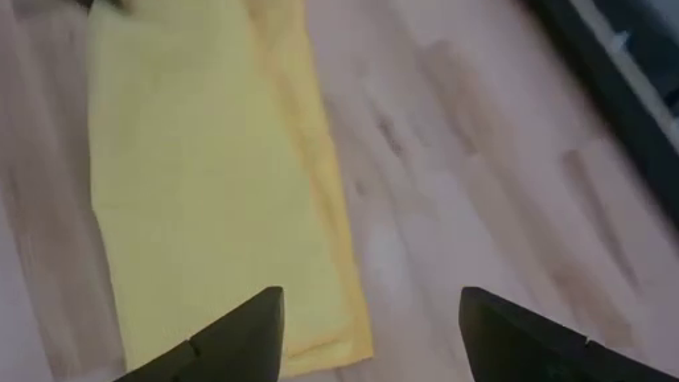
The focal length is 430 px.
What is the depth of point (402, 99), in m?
0.306
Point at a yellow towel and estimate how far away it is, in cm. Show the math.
Position in the image: (219, 201)
Endpoints: (94, 206), (335, 158)
Size in the image = √((335 - 94)² + (206 - 158)²) = 246 px
True size ≈ 15.6 cm
Depth = focal length × true size / size in the image = 430 × 15.6 / 246 = 27.3 cm
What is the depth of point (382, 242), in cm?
28.0
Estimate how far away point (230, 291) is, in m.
0.261
